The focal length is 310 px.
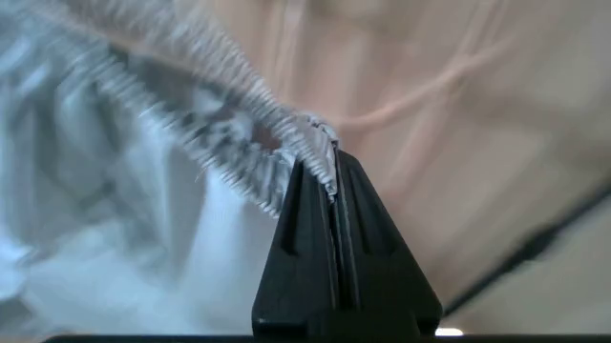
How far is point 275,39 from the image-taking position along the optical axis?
2.498 ft

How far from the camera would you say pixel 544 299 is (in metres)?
0.863

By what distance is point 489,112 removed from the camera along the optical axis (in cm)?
64.4

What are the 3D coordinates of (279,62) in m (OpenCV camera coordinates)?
(-0.062, -0.282, 0.798)

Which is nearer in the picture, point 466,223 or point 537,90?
point 537,90

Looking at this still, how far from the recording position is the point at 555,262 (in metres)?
0.794

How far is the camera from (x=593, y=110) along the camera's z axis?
21.89 inches

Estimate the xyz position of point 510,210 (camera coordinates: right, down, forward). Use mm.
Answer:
(511, 95, 759)

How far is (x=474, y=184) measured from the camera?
76.2 centimetres

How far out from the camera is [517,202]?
29.03 inches

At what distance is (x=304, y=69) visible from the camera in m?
0.776

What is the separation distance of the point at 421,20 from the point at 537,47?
20.6 centimetres

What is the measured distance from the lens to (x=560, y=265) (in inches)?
31.22

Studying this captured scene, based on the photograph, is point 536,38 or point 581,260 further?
point 581,260

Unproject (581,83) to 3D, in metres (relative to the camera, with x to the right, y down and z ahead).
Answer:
(0.490, -0.156, 0.539)

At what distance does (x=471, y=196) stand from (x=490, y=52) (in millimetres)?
362

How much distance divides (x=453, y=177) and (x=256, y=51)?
1.972ft

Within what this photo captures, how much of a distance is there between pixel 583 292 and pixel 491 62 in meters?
0.690

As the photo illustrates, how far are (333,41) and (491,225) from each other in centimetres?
62.1

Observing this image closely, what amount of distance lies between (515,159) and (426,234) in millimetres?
355

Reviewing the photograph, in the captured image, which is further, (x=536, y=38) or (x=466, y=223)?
(x=466, y=223)
